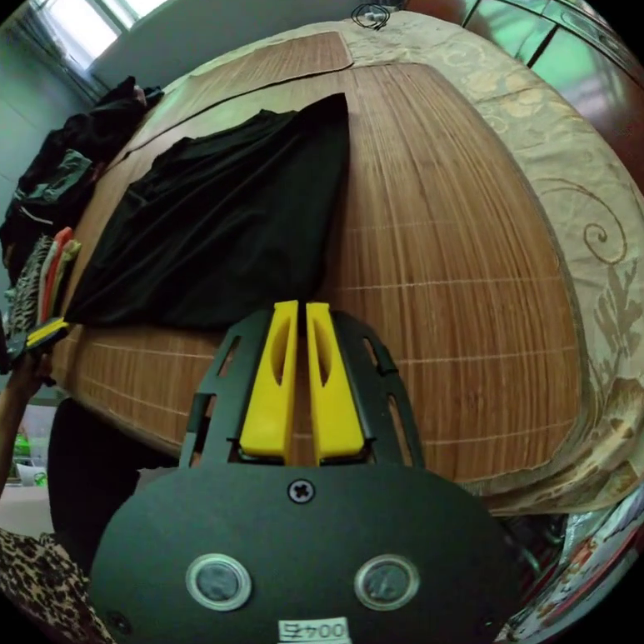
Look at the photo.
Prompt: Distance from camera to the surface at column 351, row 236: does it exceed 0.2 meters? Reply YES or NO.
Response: YES

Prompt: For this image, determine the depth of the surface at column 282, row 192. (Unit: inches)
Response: Approx. 13.0 inches

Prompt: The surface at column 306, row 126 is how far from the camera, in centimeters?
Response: Approx. 36.5 centimeters

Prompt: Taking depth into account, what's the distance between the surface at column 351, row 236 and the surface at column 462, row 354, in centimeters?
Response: Approx. 19.9 centimeters

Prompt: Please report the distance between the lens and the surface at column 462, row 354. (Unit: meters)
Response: Approx. 0.221 meters

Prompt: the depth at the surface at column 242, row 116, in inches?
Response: Approx. 17.5 inches

